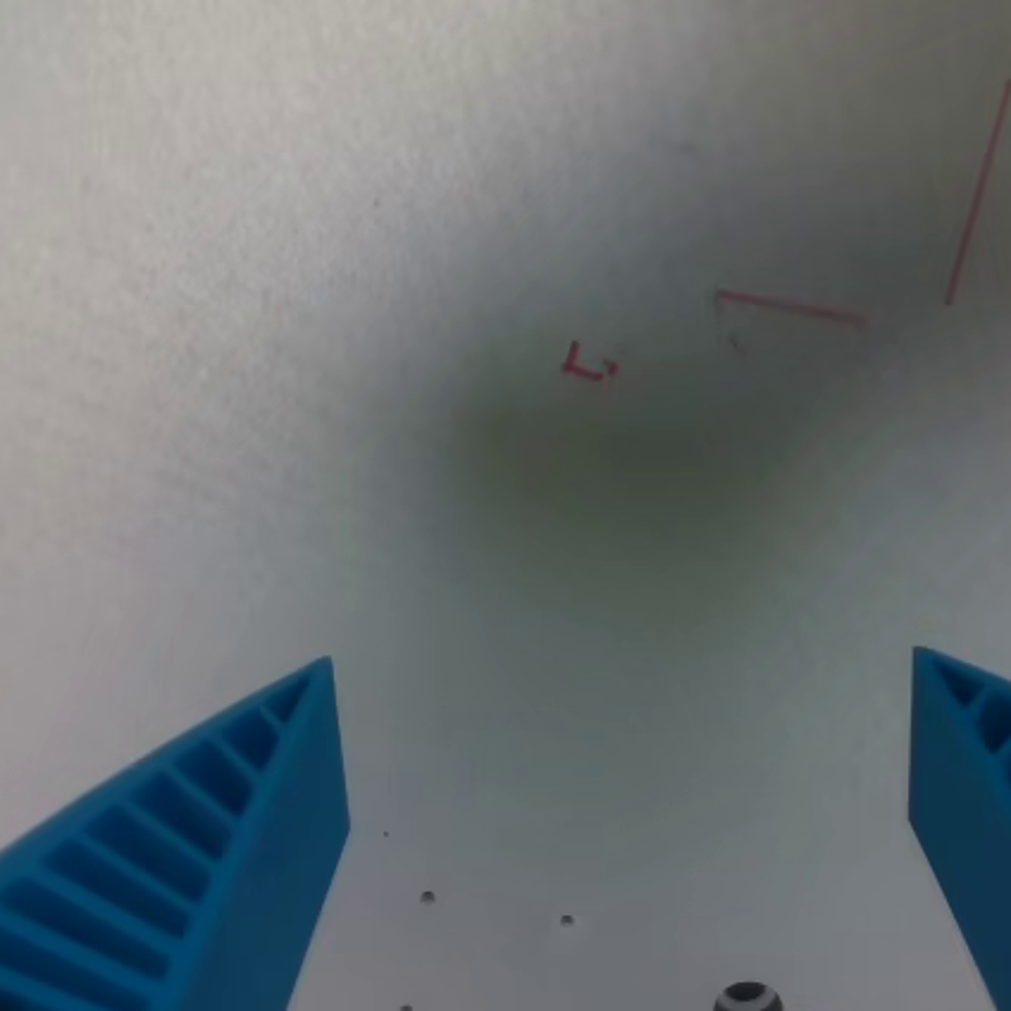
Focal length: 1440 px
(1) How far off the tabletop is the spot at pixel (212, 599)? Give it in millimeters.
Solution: 0 mm
